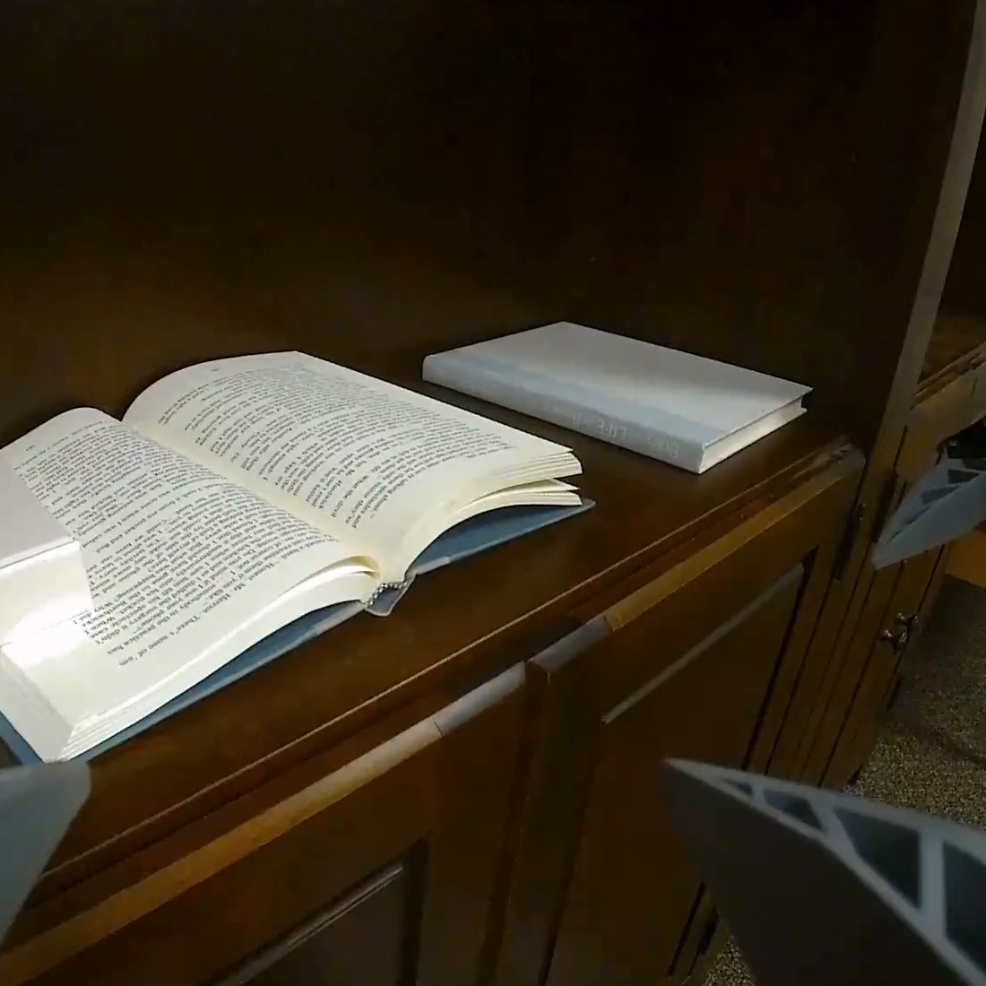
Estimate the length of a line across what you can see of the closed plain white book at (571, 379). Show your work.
Actual size ~ 24.9 cm
Edges: (457, 347), (767, 434)
Apparent size = sqrt((767 - 457)**2 + (434 - 347)**2) = 322 px
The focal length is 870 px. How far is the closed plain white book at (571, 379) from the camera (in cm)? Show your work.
Distance = focal length * actual size / apparent size = 870 * 24.9 / 322 = 67.3 cm
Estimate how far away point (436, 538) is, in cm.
40.7
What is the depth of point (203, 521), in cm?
39.8
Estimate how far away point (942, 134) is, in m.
0.53
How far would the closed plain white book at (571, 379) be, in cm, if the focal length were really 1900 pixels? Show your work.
Distance = focal length * actual size / apparent size = 1900 * 24.9 / 322 = 146.9 cm
